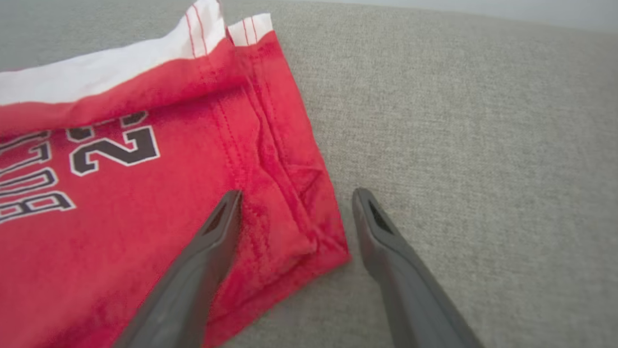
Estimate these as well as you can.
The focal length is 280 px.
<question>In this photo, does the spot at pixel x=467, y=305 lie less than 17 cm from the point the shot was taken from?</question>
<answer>Yes</answer>
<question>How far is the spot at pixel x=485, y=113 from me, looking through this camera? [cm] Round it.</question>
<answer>12 cm</answer>
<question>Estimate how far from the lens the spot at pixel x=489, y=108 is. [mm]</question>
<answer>118 mm</answer>
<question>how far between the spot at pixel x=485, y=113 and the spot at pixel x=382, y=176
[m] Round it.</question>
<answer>0.06 m</answer>
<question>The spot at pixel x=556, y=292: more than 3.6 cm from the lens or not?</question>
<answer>Yes</answer>
